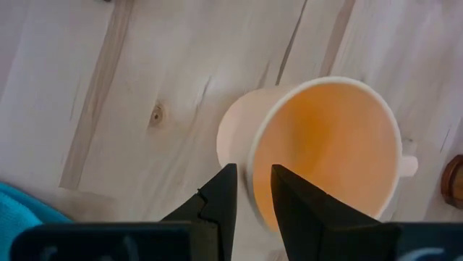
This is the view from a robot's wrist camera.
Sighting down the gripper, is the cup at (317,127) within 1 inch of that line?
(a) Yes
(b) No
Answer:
b
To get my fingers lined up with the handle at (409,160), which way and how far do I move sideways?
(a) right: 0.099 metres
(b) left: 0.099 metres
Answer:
a
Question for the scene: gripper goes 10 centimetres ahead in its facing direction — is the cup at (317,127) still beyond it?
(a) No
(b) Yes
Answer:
a
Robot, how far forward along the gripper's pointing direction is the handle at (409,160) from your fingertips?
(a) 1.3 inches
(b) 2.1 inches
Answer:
a
